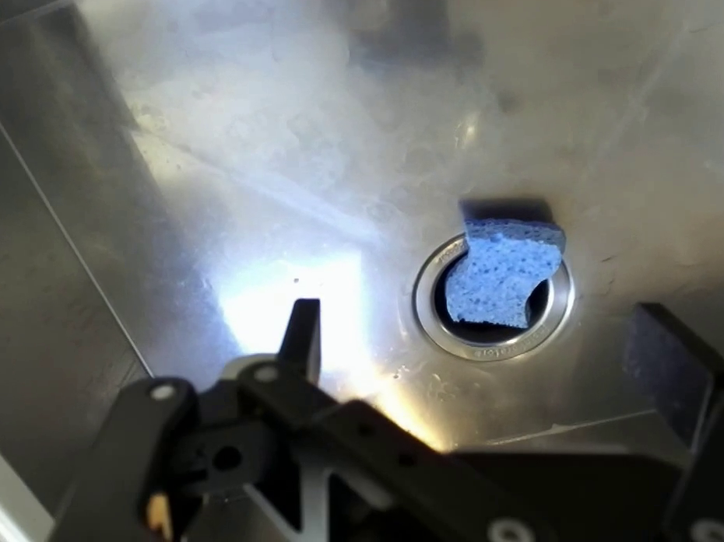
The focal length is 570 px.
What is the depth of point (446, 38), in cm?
34.6
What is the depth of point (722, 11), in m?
0.33
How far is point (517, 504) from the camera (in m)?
0.07
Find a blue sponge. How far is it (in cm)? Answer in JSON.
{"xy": [511, 260], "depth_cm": 39.9}
